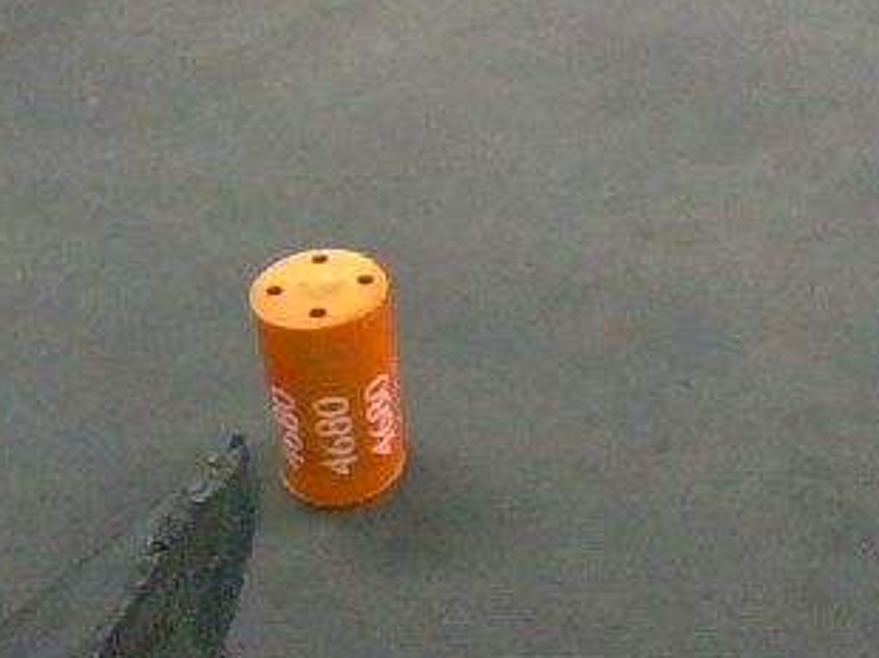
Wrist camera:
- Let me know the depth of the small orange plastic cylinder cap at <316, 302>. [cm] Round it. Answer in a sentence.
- Seen from the camera, the small orange plastic cylinder cap at <316, 302> lies at a depth of 37 centimetres.
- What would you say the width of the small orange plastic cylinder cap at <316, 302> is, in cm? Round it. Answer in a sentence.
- The small orange plastic cylinder cap at <316, 302> is roughly 4 centimetres across.
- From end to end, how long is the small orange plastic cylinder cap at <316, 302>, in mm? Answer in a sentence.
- At its longest, the small orange plastic cylinder cap at <316, 302> measures roughly 90 millimetres.
